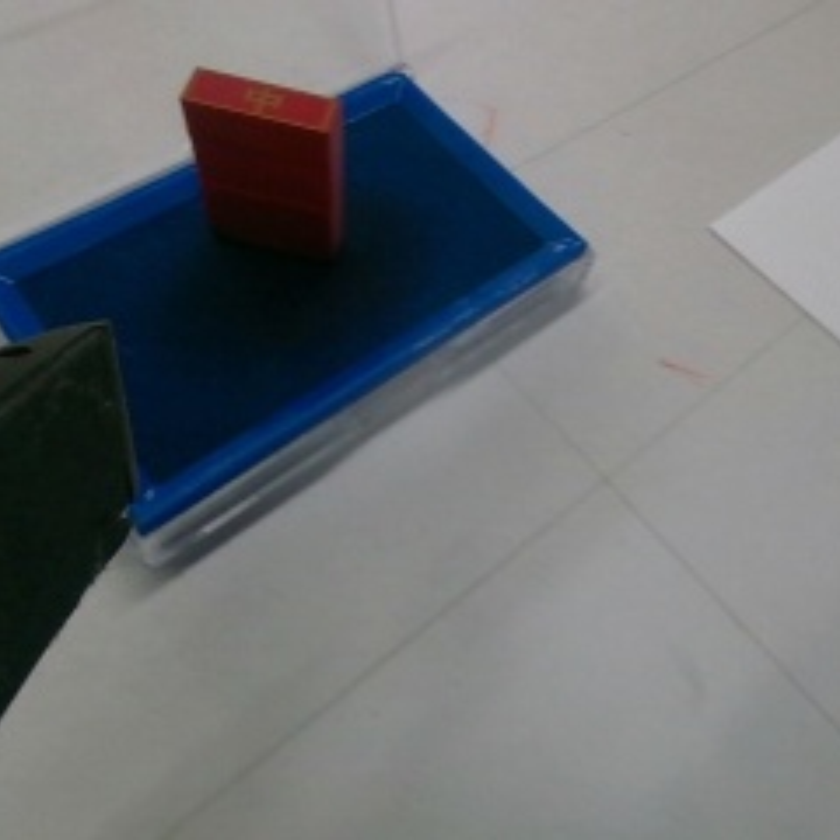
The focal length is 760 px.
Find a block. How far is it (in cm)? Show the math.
Pixel: (260, 127)
Opposite edges: (197, 164), (341, 164)
Apparent size = 341 - 197 = 144 px
True size ~ 3.3 cm
Depth = focal length * true size / apparent size = 760 * 3.3 / 144 = 17.4 cm
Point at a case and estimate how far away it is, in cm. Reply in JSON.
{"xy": [5, 99], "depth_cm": 22.6}
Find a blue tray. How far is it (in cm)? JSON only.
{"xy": [260, 337], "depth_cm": 18.1}
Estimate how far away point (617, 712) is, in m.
0.163
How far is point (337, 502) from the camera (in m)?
0.179
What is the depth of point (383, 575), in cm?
17.1
